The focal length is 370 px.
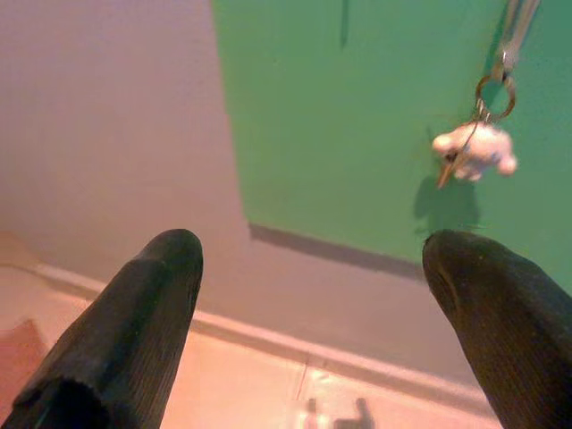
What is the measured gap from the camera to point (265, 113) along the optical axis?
295 millimetres

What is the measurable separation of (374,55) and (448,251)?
0.188 meters

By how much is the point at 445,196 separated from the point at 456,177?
0.91 inches

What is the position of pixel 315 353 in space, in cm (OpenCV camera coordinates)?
(5.3, 27.9, 72.0)

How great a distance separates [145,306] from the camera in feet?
0.214

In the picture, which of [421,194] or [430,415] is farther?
[430,415]

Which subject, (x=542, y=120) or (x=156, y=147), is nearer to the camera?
(x=542, y=120)

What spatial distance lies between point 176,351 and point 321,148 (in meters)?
0.250

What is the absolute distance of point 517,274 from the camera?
0.071 metres

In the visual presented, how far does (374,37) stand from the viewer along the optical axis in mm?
227

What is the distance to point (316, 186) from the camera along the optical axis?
1.124ft

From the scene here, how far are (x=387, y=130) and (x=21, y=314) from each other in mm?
950

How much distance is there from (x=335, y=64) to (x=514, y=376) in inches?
8.86

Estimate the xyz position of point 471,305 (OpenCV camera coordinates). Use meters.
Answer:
(0.039, 0.020, 0.078)

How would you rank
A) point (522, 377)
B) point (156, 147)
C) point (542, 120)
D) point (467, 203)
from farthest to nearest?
point (156, 147) → point (467, 203) → point (542, 120) → point (522, 377)

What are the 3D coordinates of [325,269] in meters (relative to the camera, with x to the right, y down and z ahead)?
(0.047, 0.072, 0.465)

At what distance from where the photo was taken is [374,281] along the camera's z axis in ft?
1.479

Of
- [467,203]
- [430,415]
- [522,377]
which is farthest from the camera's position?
[430,415]

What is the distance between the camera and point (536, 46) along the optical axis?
8.05 inches

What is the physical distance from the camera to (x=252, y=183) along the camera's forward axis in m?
0.363

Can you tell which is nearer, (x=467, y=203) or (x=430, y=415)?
(x=467, y=203)

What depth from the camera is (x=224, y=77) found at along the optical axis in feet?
0.921

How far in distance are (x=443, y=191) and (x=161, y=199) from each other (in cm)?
32.7
